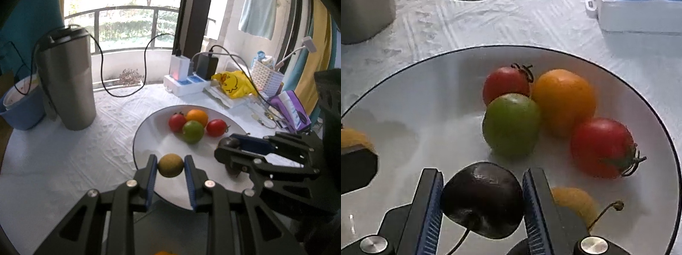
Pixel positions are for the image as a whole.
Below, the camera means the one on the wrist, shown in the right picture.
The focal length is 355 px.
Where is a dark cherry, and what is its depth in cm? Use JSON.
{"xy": [484, 201], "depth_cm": 10.6}
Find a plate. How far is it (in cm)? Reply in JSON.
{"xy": [383, 101], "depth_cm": 20.3}
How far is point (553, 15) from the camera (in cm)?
29.1
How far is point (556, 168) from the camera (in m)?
0.18
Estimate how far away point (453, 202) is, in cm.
11.0
